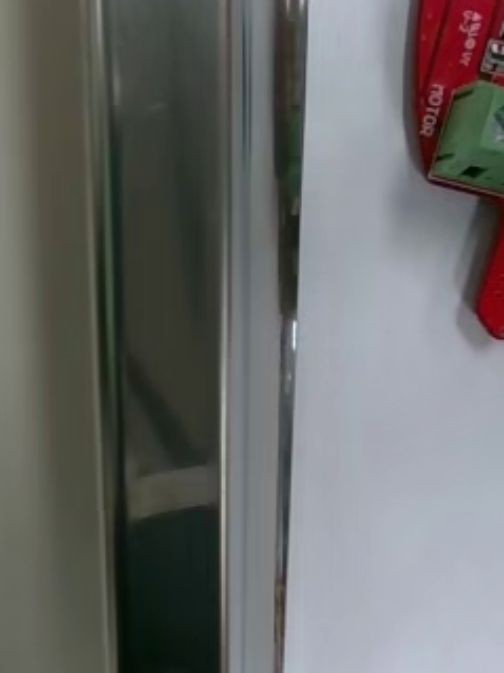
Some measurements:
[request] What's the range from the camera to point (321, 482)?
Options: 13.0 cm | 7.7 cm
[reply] 13.0 cm
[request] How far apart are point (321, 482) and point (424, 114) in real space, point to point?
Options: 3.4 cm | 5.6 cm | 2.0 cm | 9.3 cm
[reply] 5.6 cm
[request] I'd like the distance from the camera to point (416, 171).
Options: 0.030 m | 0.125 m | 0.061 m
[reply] 0.125 m
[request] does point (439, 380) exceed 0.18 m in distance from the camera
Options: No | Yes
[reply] No
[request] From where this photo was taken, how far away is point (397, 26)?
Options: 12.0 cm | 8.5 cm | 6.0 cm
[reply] 12.0 cm
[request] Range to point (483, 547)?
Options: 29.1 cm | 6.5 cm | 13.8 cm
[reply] 13.8 cm
